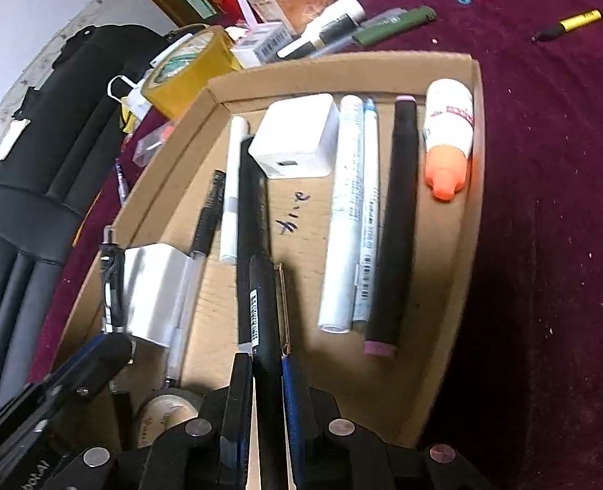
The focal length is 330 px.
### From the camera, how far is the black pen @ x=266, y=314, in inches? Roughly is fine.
5 in

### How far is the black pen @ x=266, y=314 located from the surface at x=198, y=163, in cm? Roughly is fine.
16 cm

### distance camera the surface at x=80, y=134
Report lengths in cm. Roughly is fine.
91 cm

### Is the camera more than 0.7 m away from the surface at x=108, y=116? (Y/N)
Y

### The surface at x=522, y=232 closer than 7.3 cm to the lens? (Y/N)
N

